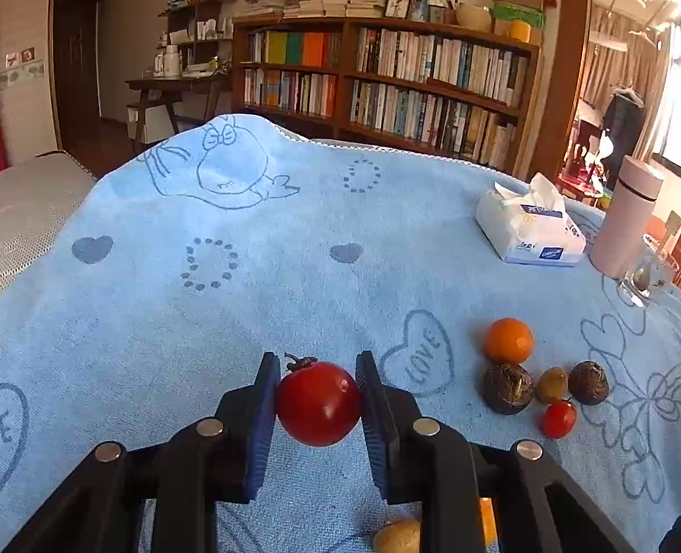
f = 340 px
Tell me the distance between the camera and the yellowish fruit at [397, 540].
Approx. 12.4 cm.
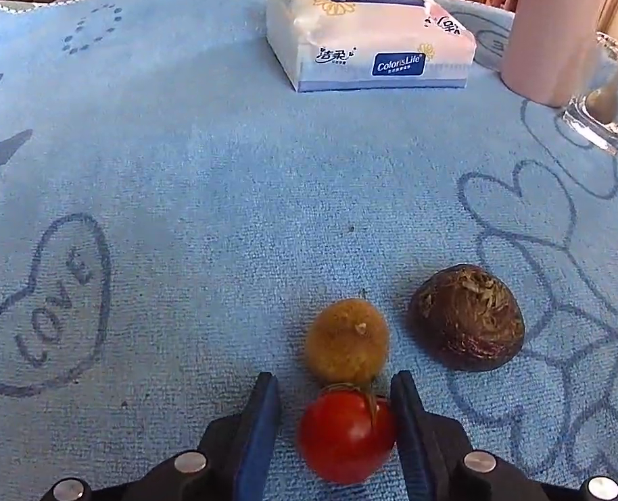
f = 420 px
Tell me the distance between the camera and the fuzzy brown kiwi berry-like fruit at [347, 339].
Approx. 11.6 cm.
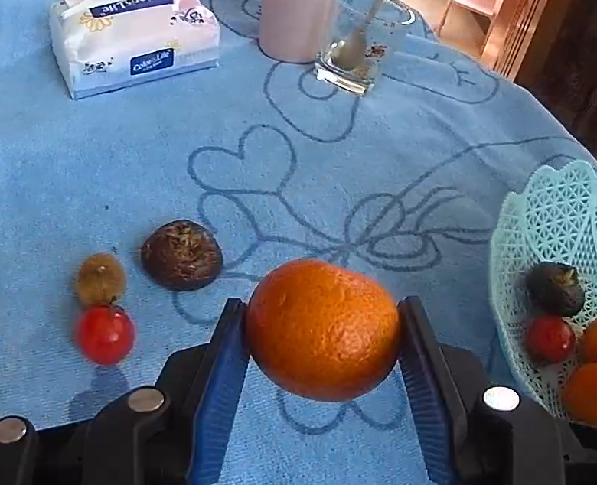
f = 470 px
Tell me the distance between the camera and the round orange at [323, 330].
Approx. 10.2 cm.
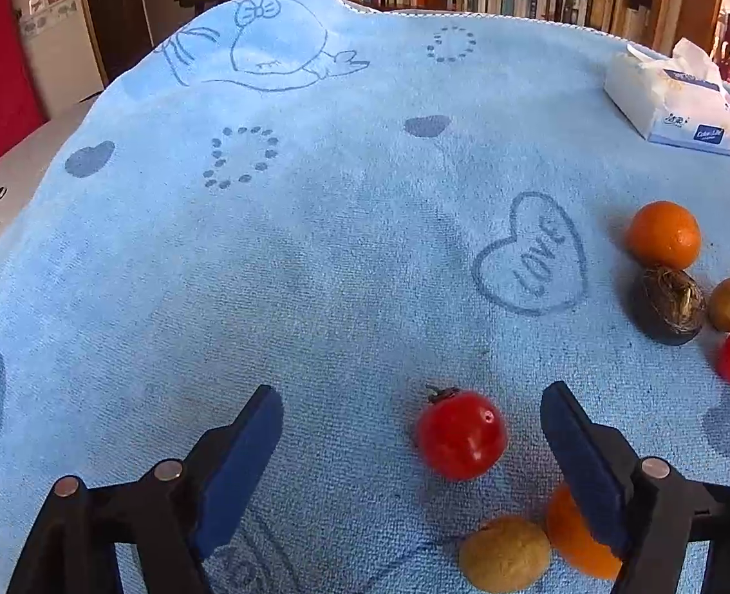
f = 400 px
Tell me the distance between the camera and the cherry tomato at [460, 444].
Approx. 11.0 cm.
